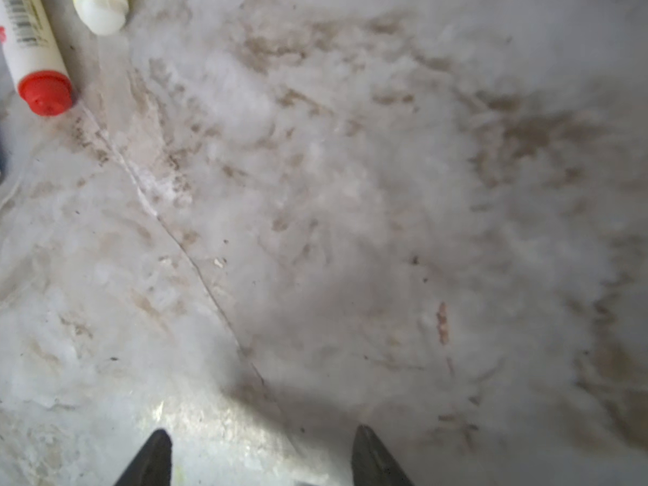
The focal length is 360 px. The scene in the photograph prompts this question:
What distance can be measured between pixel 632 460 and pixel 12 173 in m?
0.197

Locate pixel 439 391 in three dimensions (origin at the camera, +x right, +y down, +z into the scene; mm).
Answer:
(27, 34, 96)

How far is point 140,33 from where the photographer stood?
0.106 meters

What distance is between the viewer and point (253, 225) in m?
0.103

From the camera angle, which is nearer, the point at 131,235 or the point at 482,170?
the point at 482,170

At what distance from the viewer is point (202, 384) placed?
0.357ft

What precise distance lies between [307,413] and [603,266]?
76 mm

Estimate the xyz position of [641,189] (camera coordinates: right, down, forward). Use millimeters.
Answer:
(63, -10, 86)

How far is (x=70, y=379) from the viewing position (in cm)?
12.0

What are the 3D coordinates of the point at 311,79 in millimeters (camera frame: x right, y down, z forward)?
(-4, -41, 97)

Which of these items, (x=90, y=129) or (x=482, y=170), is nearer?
(x=482, y=170)

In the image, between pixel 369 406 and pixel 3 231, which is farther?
pixel 3 231

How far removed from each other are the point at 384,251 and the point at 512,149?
0.115 feet

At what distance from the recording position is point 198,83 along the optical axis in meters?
0.103

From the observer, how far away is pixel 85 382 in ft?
0.389

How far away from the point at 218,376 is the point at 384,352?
0.050 m

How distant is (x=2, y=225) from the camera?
0.123 metres

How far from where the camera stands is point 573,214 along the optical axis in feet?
0.290

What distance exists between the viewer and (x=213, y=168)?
0.341 ft

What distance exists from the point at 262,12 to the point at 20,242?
0.118 meters

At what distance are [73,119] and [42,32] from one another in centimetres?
2.6
